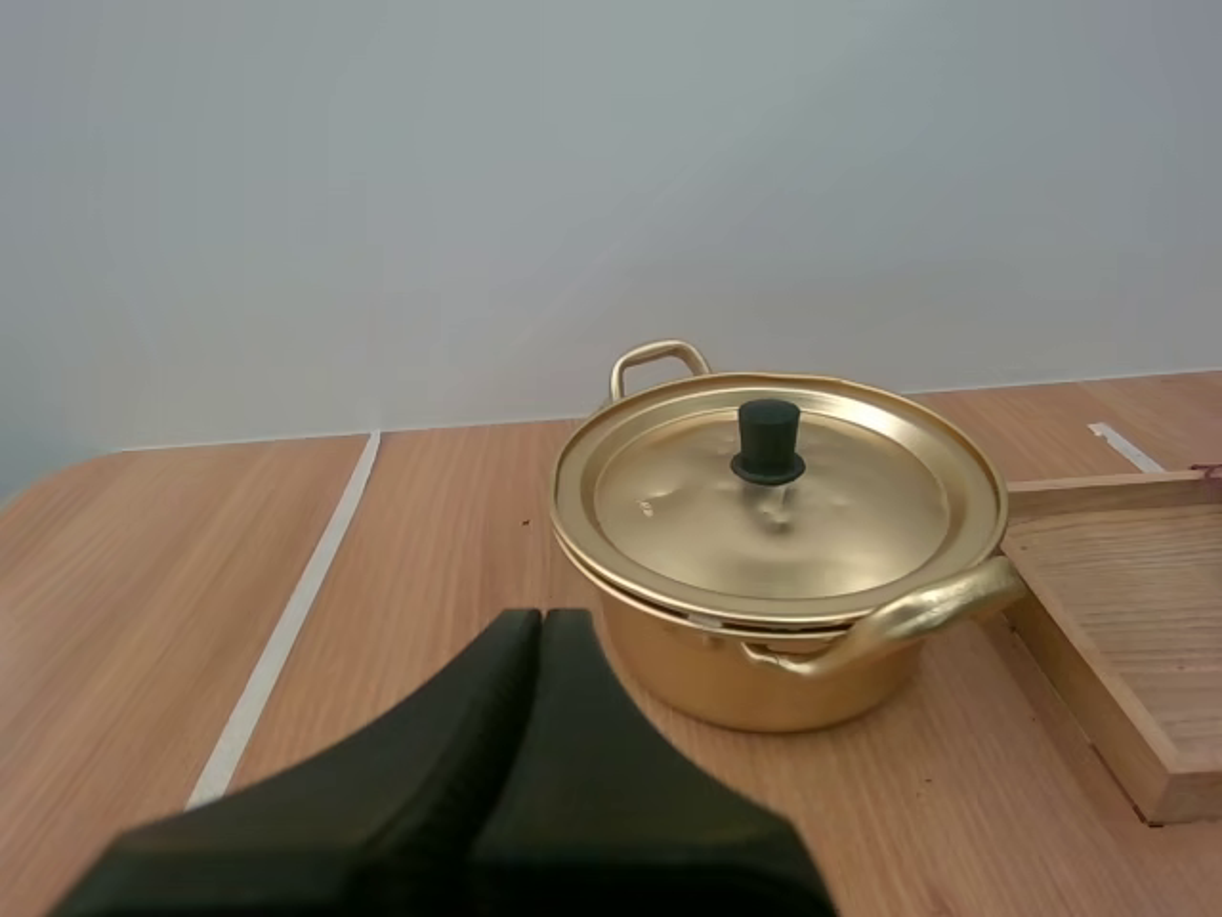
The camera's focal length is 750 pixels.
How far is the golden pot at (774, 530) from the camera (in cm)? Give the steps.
True span ≈ 15.5 cm
Edges: (554, 498), (1002, 605)
Apparent span = √((1002 − 554)² + (605 − 498)²) = 461 px
Distance from the camera = focal length × true span / apparent span = 750 × 15.5 / 461 = 25.2 cm
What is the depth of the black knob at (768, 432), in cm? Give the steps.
True span ≈ 3.1 cm
Edges: (768, 400), (768, 484)
Apparent span = 484 − 400 = 84 px
Distance from the camera = focal length × true span / apparent span = 750 × 3.1 / 84 = 27.7 cm
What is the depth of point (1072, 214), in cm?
43.9
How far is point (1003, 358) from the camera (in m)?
0.486
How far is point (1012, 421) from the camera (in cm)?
45.5
